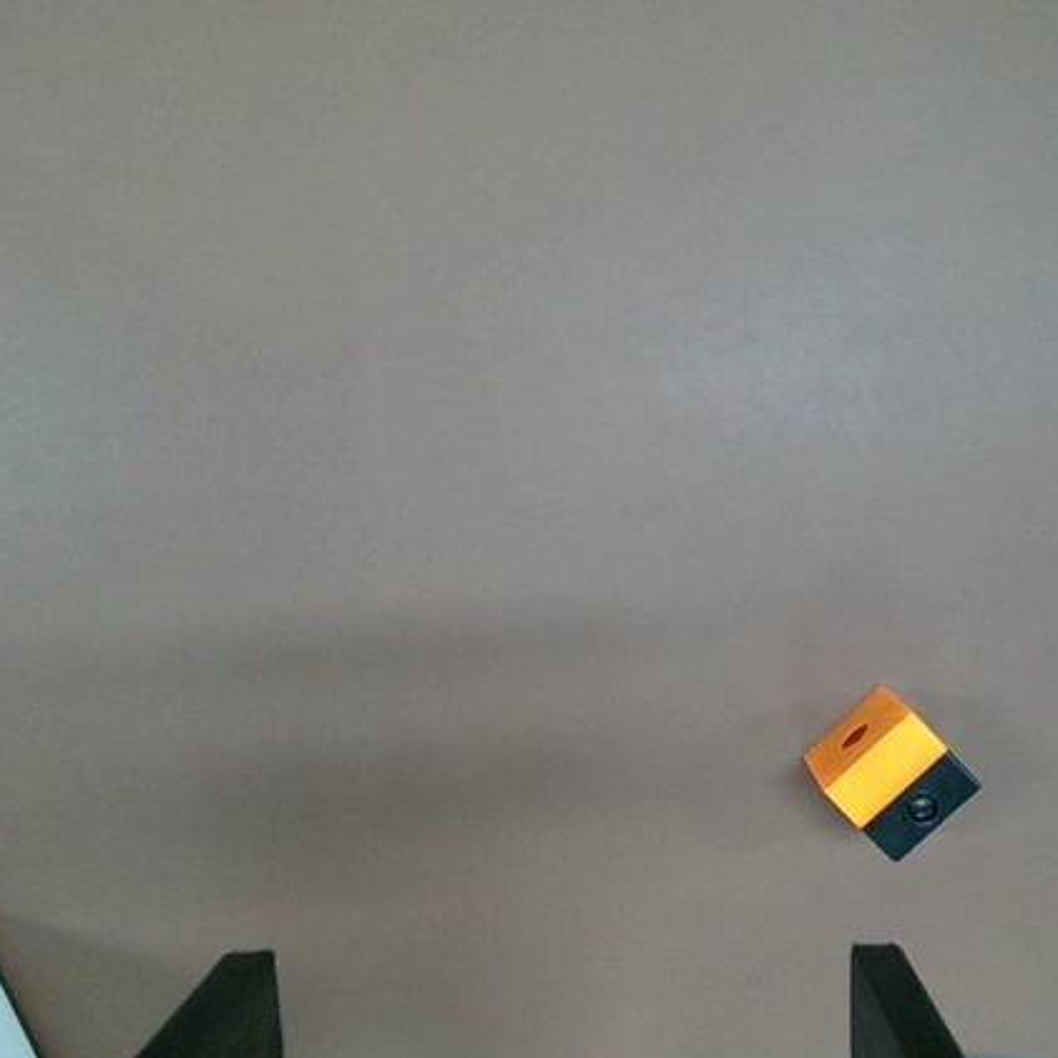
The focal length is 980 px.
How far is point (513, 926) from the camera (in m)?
0.668
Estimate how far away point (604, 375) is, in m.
0.613
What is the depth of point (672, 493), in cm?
62.4
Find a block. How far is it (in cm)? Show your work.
Position in the image: (883, 765)
Opposite edges: (842, 722), (937, 826)
Apparent size = √((937 − 842)² + (826 − 722)²) = 141 px
Real size ≈ 8.7 cm
Distance from the camera = focal length × real size ÷ apparent size = 980 × 8.7 ÷ 141 = 60.5 cm
